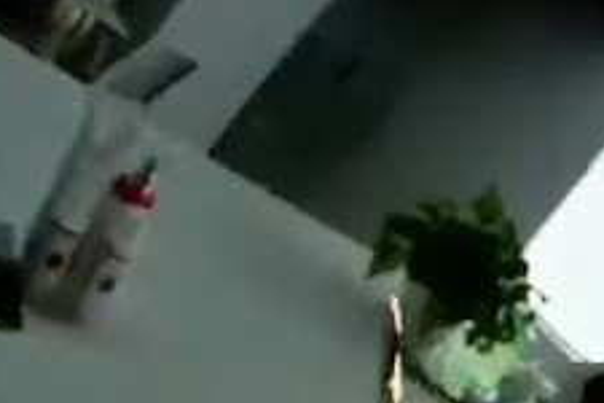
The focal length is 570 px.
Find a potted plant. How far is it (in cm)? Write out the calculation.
Location: (455, 248)
Opposite edges: (428, 200), (469, 344)
Size in pixels = √((469 − 428)² + (344 − 200)²) = 150 px
Physical size ≈ 33.8 cm
Depth = focal length × physical size ÷ size in pixels = 570 × 33.8 ÷ 150 = 128.4 cm
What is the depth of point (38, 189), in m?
0.591
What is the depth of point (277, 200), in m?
1.538
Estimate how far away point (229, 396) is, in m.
0.551
